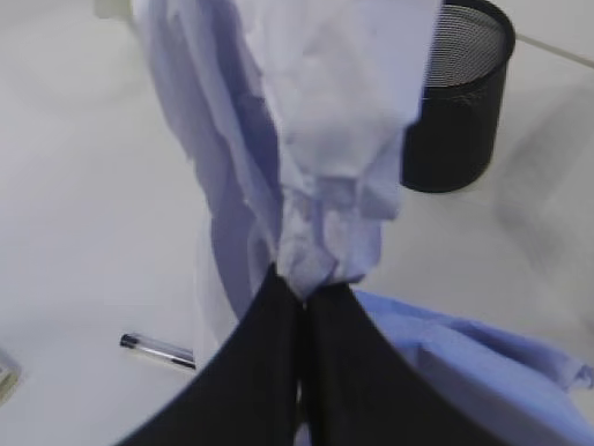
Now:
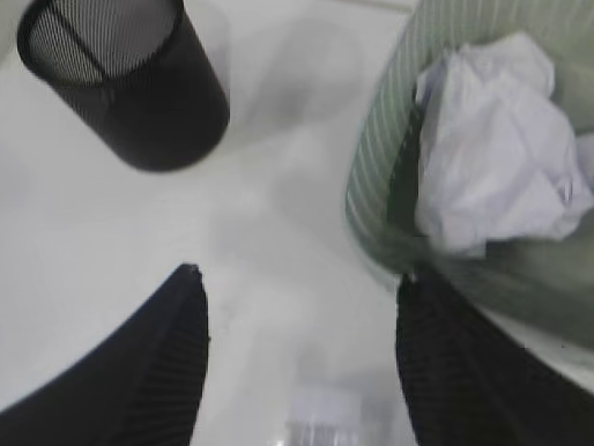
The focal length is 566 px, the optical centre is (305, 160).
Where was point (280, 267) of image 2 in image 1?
[515, 306]
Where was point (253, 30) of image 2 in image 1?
[520, 94]
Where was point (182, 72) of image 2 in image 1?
[482, 106]
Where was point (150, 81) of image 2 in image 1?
[459, 105]
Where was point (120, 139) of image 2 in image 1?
[400, 151]
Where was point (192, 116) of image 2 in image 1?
[467, 148]
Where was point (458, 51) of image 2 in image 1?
out of view
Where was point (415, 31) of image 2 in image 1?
out of view
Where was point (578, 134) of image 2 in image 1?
out of view
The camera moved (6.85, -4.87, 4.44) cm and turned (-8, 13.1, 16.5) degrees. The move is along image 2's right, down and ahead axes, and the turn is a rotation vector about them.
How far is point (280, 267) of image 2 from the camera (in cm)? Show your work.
Same point in image 1: (515, 306)
Lens distortion: small
Without the rotation = (515, 306) rotated by (8, -13.1, -16.5) degrees = (395, 176)
Shift in x = 395 - 280 = 115 px
Pixels from centre = 395 - 305 = 90 px
Depth = (focal length * move right - pixels from centre * move ahead) / shift = (566 * 6.85 - 90 * 4.44) / 115 = (3877.1 - 399.6) / 115 = 3477.5 / 115 = 30.2 cm
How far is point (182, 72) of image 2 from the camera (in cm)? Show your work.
Same point in image 1: (482, 106)
Lens distortion: small
Without the rotation = (482, 106) rotated by (8, -13.1, -16.5) degrees = (318, 0)
Shift in x = 318 - 182 = 136 px
Pixels from centre = 318 - 305 = 13 px
Depth = (focal length * move right - pixels from centre * move ahead) / shift = (566 * 6.85 - 13 * 4.44) / 136 = (3877.1 - 57.72) / 136 = 3819.38 / 136 = 28.1 cm
